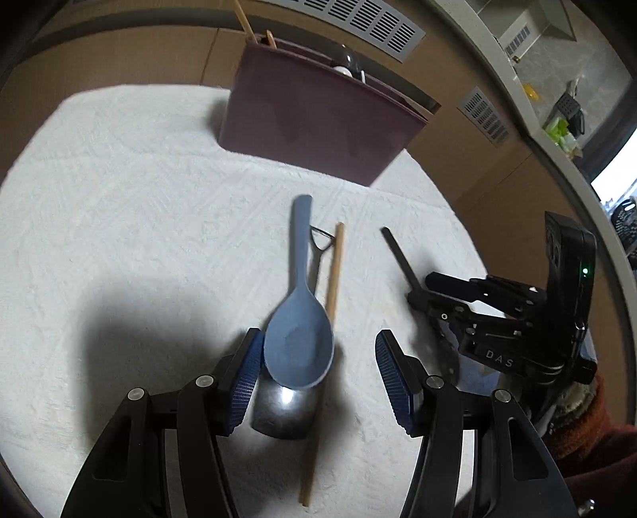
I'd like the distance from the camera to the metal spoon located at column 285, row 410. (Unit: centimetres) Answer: 11.5 cm
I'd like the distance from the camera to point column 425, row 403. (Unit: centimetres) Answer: 6.9 cm
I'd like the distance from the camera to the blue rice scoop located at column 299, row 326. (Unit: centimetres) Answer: 13.5 cm
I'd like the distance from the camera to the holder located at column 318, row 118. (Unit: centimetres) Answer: 18.3 cm
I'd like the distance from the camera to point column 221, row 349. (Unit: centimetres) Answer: 11.7 cm
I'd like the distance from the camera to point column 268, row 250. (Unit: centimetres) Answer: 16.3 cm
